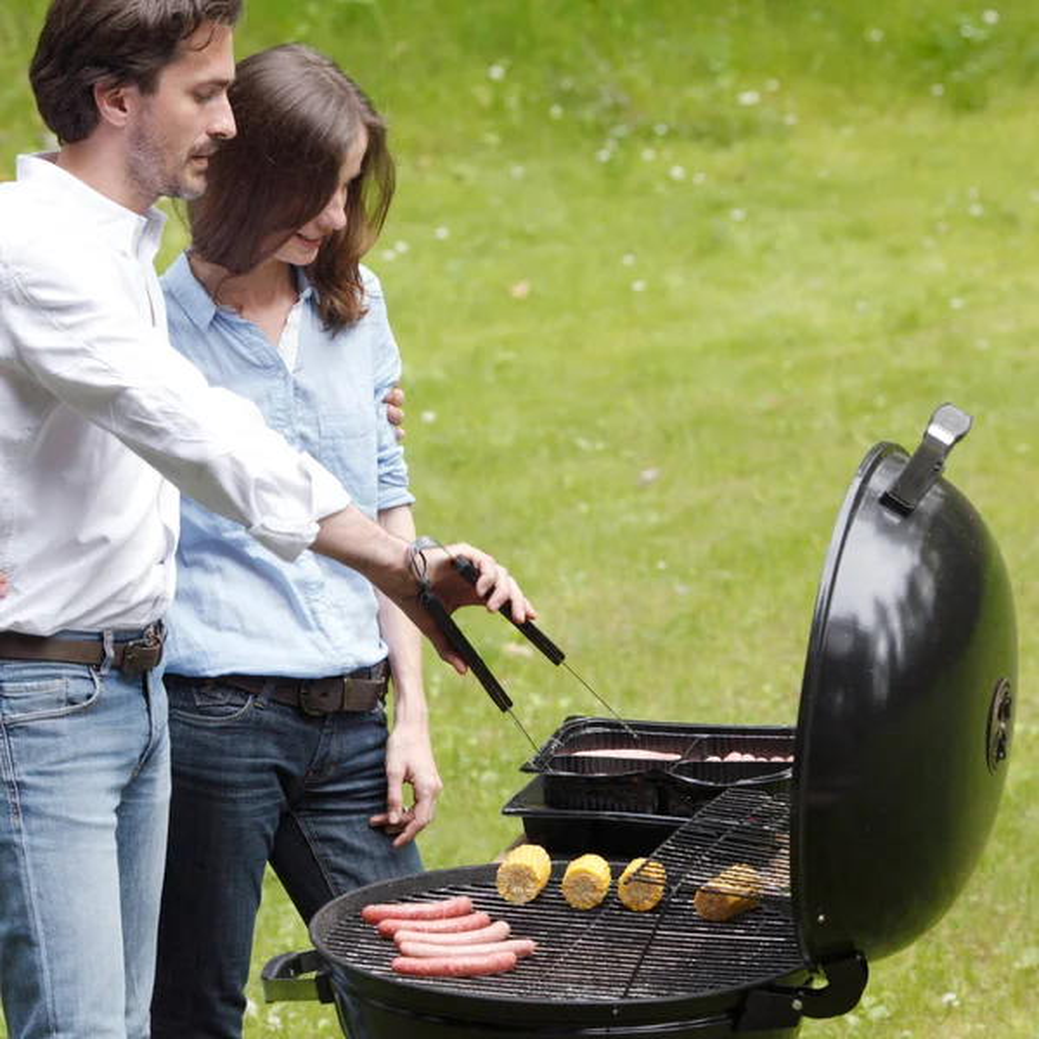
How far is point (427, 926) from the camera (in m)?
5.51
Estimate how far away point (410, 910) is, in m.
5.65
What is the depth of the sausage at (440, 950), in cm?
530.6
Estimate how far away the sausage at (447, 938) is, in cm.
539.9
